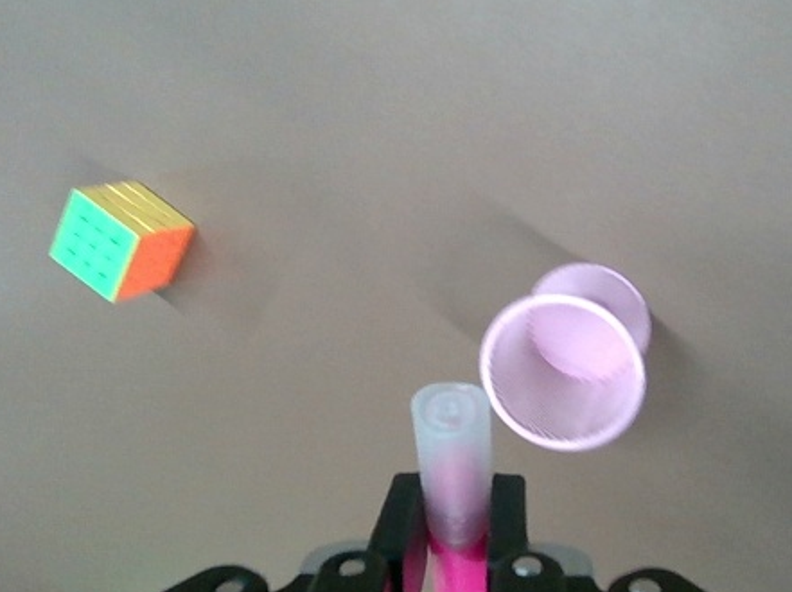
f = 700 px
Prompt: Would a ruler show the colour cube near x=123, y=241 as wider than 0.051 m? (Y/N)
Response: Y

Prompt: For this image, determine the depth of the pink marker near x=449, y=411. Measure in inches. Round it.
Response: The camera is separated from the pink marker near x=449, y=411 by 5 in.

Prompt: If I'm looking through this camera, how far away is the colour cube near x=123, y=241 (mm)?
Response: From where the picture was taken, the colour cube near x=123, y=241 is about 481 mm away.

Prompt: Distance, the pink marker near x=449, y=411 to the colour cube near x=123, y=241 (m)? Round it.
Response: The pink marker near x=449, y=411 and the colour cube near x=123, y=241 sit about 0.43 m from each other.

